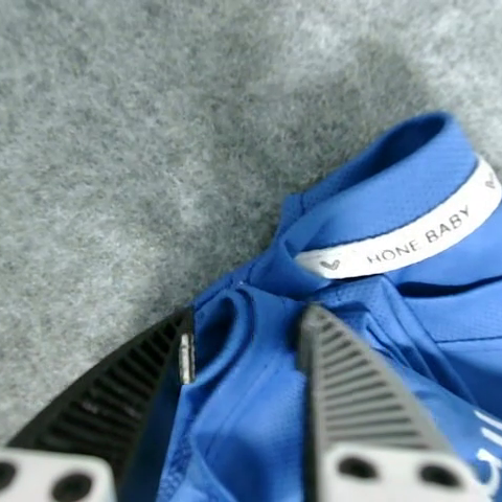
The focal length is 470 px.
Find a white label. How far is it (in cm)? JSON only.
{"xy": [406, 246], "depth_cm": 11.4}
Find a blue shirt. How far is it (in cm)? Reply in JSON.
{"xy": [428, 344], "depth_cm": 13.1}
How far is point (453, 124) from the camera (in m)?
0.113
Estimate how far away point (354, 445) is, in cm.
8.0
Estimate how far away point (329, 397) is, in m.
0.091
